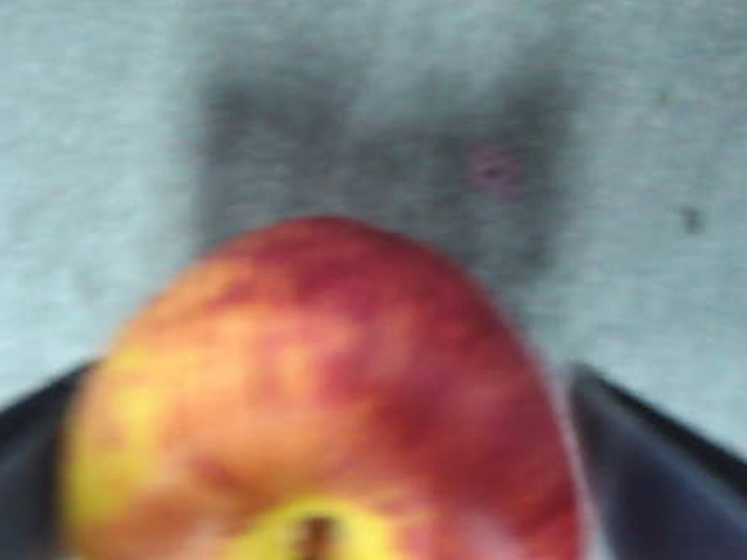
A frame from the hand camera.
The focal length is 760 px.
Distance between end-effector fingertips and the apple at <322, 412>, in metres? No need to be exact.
Approximately 0.05 metres.

